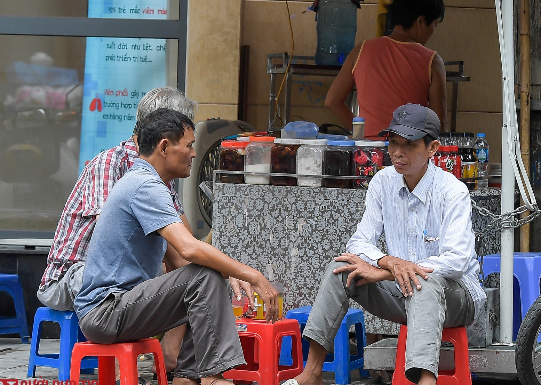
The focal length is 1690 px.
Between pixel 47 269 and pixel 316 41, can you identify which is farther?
pixel 316 41

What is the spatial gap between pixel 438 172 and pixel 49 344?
371cm

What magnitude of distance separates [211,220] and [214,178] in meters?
2.31

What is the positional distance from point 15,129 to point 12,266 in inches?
70.9

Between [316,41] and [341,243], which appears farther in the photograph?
[316,41]

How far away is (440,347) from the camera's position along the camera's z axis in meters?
8.47

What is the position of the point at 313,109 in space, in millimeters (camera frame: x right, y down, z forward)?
(355, -682, 13824)

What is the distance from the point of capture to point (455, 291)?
781 centimetres

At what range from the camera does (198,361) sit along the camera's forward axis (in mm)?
7294

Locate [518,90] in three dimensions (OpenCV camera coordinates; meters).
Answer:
(1.67, -0.69, 11.37)

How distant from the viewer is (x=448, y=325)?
7.90 meters

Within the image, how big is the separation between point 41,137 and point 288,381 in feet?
18.6

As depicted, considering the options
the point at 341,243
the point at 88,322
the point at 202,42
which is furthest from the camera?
the point at 202,42

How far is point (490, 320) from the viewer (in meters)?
8.54

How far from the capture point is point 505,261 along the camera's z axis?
846cm

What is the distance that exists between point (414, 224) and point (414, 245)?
10 centimetres

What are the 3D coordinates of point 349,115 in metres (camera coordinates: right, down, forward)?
(0.54, -0.52, 11.53)

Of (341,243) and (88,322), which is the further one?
(341,243)

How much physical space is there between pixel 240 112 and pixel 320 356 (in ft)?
18.9

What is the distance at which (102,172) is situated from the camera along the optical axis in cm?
857

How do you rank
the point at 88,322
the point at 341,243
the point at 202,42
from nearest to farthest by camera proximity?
the point at 88,322
the point at 341,243
the point at 202,42

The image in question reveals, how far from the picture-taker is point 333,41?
12897mm

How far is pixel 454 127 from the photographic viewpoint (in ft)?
43.6
